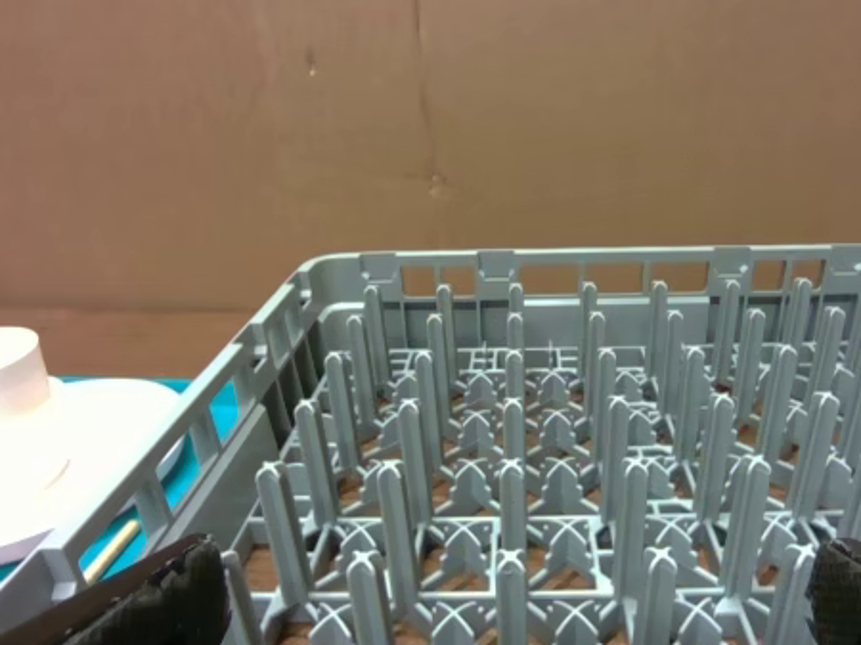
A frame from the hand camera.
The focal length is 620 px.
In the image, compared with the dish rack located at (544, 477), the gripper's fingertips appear lower.
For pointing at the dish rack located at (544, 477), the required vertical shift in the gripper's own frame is down.
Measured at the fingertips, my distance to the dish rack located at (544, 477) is 10.9 in.
